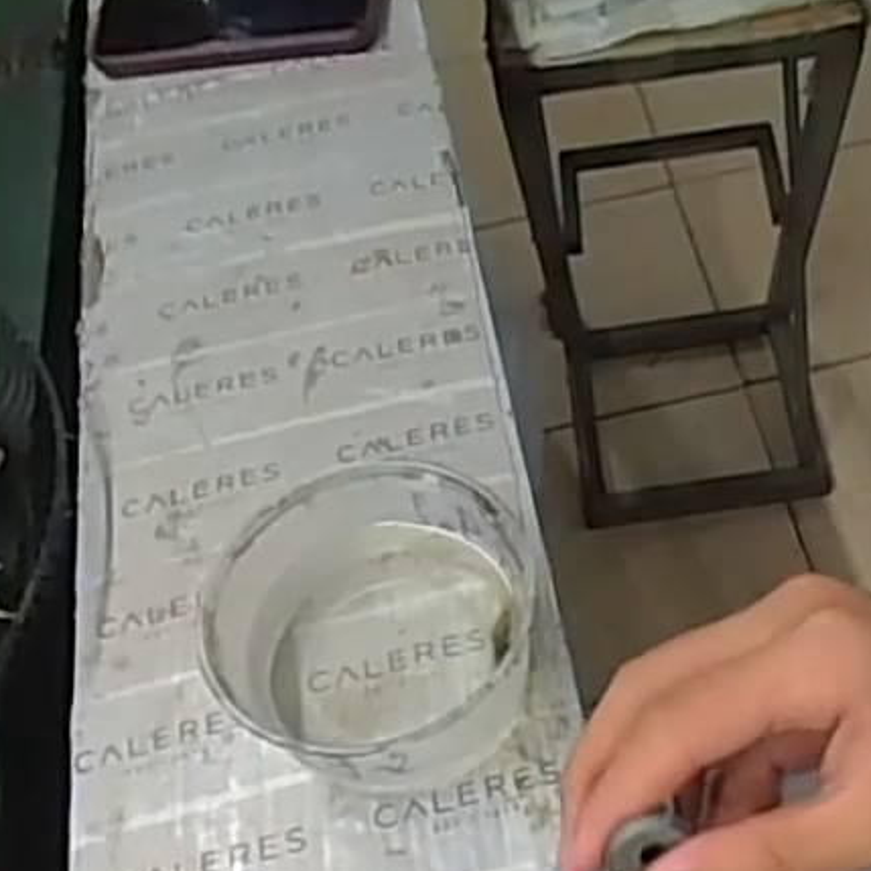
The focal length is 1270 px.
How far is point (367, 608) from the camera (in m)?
0.441
